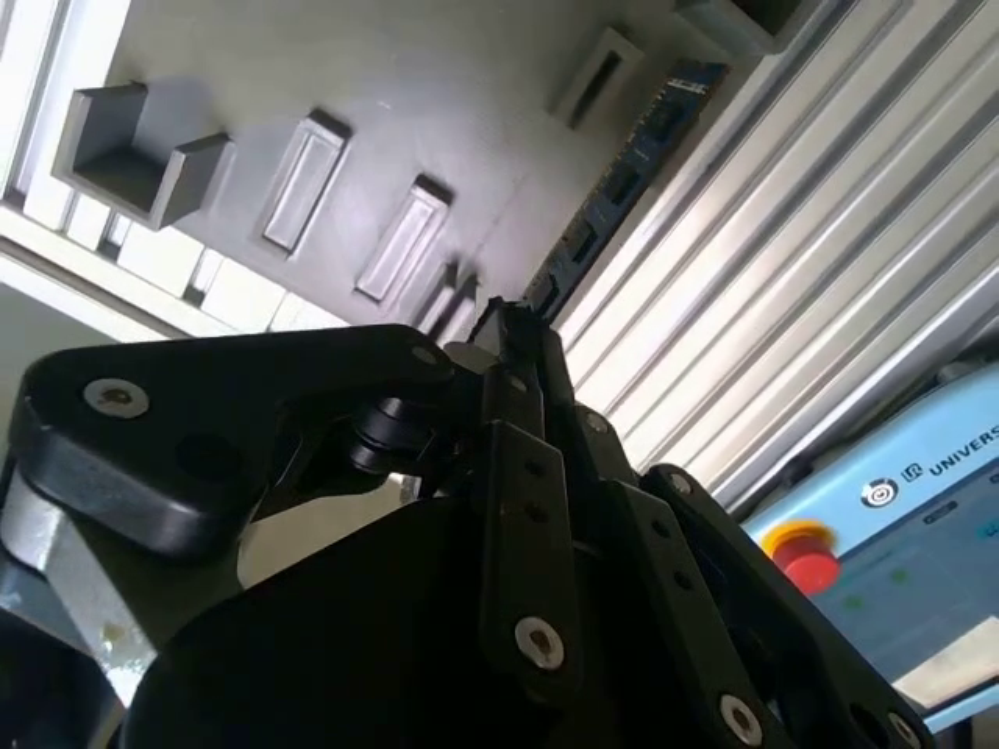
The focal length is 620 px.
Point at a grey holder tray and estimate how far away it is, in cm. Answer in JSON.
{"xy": [392, 94], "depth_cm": 23.7}
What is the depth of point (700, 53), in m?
0.232
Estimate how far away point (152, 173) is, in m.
0.242
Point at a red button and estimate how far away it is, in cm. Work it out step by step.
Pixel: (806, 565)
Edges: (789, 538), (831, 584)
Apparent size = √((831 − 789)² + (584 − 538)²) = 62 px
Real size ≈ 2.9 cm
Distance = focal length × real size ÷ apparent size = 620 × 2.9 ÷ 62 = 29.0 cm
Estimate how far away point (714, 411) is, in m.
0.316
